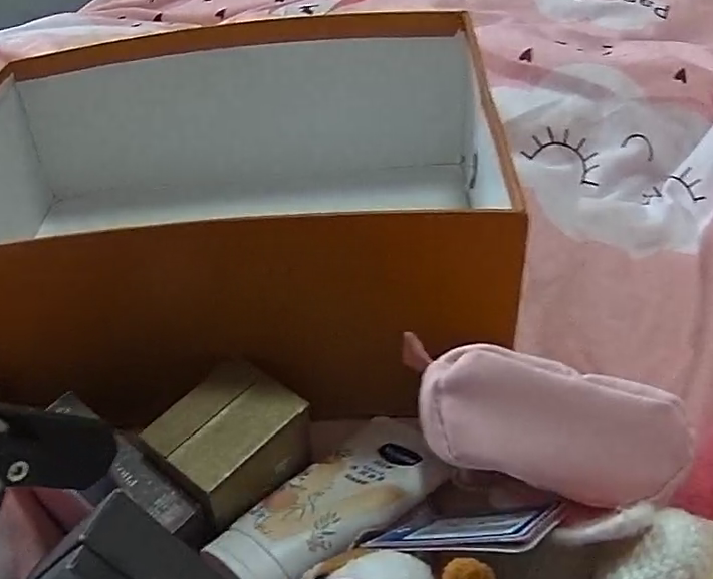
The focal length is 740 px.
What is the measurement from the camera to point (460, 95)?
18.66 inches

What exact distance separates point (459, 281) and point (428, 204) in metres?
0.189

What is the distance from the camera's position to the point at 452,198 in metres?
0.485

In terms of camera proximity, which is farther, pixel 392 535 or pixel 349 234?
pixel 349 234

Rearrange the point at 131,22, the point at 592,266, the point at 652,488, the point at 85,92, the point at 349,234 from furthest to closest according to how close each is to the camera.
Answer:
1. the point at 131,22
2. the point at 85,92
3. the point at 592,266
4. the point at 349,234
5. the point at 652,488

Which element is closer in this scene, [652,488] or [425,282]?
[652,488]

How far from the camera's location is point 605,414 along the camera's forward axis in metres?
0.229

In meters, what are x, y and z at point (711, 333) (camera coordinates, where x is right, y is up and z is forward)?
(0.177, -0.016, 0.349)

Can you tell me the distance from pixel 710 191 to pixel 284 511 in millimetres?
353

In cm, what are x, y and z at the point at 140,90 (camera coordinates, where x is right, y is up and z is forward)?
(-14.1, 13.6, 47.4)

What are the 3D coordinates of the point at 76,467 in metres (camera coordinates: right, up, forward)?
(-0.069, -0.042, 0.174)

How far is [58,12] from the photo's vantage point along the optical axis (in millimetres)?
1704

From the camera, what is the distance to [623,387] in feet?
0.775

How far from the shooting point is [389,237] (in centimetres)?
28.6

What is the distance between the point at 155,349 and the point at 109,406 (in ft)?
0.169

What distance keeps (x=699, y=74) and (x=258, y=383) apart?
42.7cm

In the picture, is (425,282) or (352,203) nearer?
(425,282)

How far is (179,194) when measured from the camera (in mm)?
515

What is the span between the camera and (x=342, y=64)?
0.463 metres

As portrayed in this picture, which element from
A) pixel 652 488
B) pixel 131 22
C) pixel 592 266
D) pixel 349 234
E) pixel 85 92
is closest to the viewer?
pixel 652 488

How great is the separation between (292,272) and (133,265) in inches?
2.54

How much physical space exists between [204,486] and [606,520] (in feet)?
0.495

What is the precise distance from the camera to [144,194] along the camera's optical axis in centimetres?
51.9
